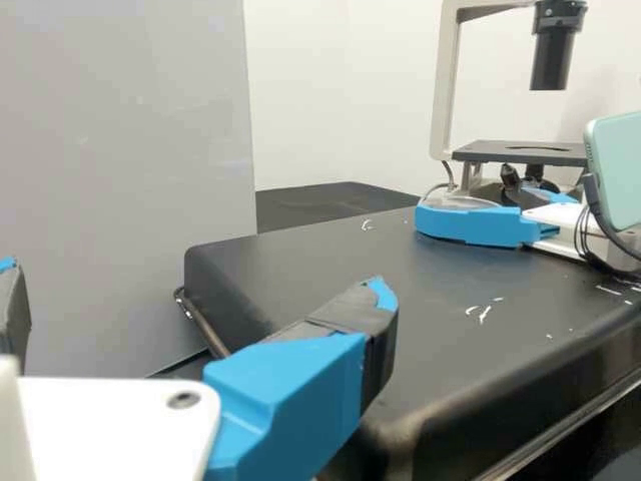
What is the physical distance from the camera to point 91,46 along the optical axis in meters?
0.242

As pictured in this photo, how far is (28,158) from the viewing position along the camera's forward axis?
0.237 metres

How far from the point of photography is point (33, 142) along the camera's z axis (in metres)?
0.237

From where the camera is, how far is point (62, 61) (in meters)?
0.236

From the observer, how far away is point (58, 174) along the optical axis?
244mm
